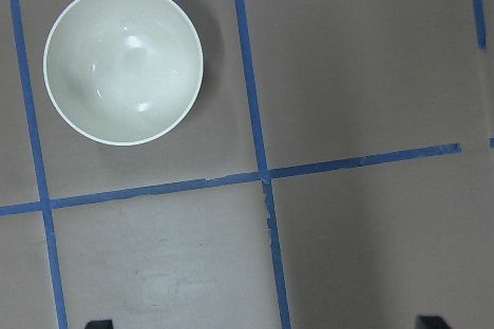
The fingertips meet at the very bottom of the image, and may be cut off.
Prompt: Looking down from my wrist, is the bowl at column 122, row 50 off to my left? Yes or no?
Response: Yes

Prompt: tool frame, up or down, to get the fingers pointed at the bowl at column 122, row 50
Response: Up

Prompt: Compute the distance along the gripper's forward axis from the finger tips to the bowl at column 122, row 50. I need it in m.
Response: 0.371m

